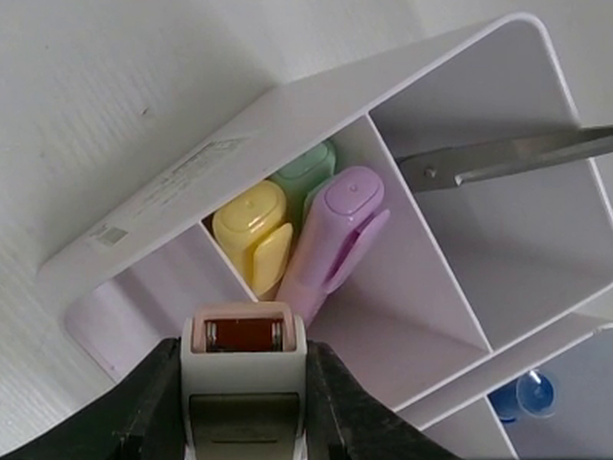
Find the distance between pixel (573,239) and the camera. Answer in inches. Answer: roughly 8.0 in
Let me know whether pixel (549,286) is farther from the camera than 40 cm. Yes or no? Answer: no
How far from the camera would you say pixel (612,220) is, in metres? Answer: roughly 0.190 m
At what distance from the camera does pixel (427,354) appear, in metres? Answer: roughly 0.211 m
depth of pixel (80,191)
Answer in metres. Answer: roughly 0.235 m
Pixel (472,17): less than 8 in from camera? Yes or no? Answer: no
